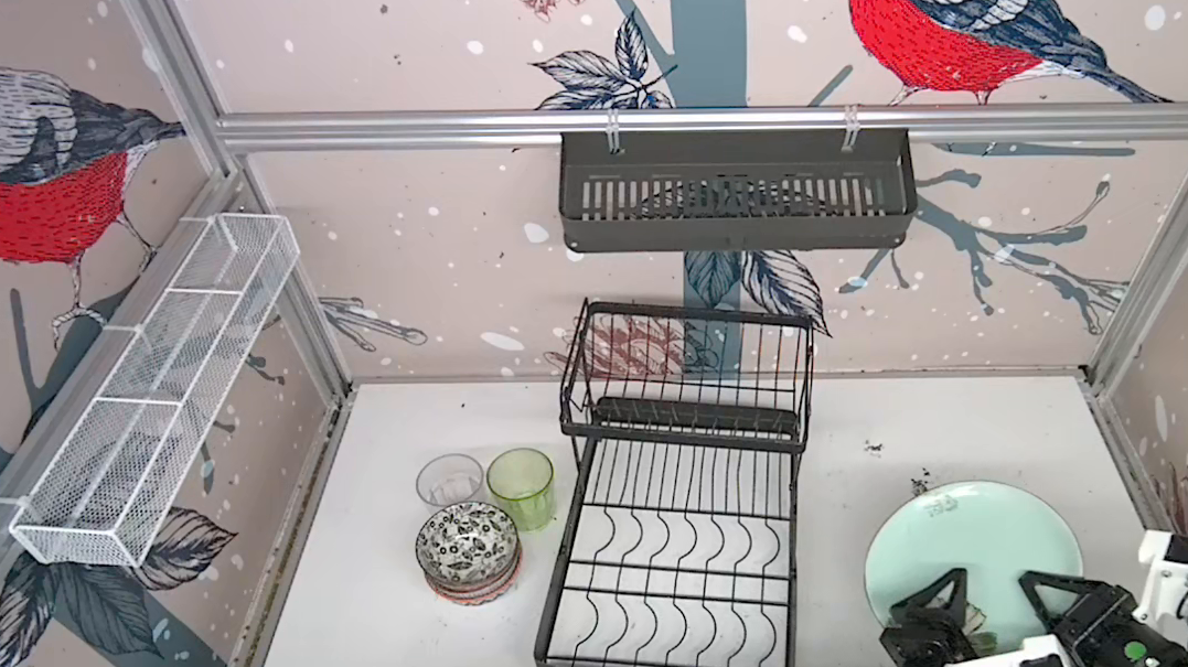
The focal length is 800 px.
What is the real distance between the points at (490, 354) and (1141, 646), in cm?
94.3
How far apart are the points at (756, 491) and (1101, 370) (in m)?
0.603
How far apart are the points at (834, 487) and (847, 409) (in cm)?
20.0
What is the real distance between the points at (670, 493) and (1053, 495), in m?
0.521
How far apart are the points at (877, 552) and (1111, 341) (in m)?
0.653
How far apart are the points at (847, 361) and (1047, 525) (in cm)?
54.3
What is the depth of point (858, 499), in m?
1.086
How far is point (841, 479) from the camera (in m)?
1.117
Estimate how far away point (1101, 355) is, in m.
1.236
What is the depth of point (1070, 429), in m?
1.170
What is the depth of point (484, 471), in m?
1.017
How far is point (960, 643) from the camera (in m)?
0.669
